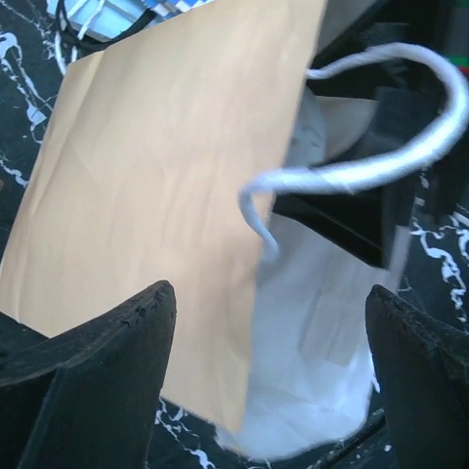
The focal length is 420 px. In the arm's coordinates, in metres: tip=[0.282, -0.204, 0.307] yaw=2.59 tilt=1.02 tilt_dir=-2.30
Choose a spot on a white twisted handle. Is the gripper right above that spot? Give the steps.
White twisted handle: pixel (417, 153)
Going straight down, the gripper lands at: (258, 288)
Error right in the image ≈ 0.026 m
Error up in the image ≈ 0.035 m
Image right, in the arm's axes = (cos(yaw), sin(yaw)) = (cos(2.59), sin(2.59)) = (-0.852, 0.524)
Image up, in the arm's axes = (-sin(yaw), cos(yaw)) = (-0.524, -0.852)
Move = error right × image right + error up × image up = 0.026 × (-0.852, 0.524) + 0.035 × (-0.524, -0.852) = (-0.040, -0.016) m
New position = tip + move = (0.282, -0.204) + (-0.040, -0.016) = (0.242, -0.220) m
Length of the move = √((-0.040)² + (-0.016)²) = 0.043 m
Lined up (within 0.02 m)? 0.043 ≥ 0.02, so no
